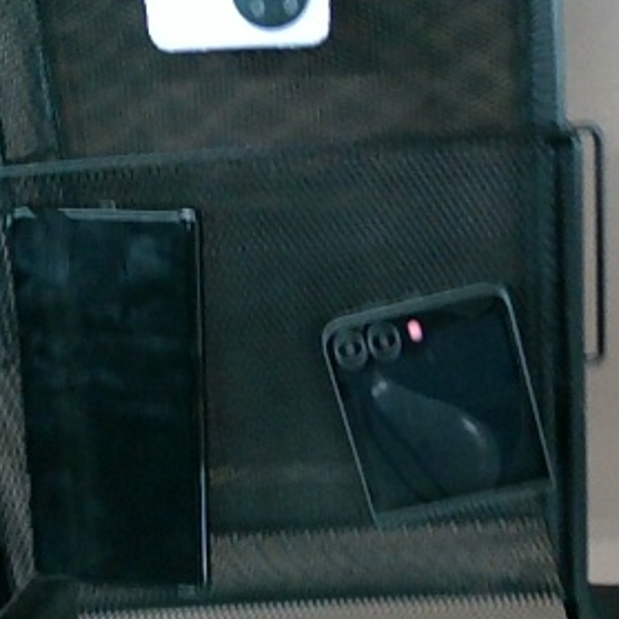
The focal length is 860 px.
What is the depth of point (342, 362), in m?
0.318
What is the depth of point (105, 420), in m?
0.328
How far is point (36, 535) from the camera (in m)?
0.345
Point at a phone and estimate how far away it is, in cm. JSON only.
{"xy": [105, 278], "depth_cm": 31.4}
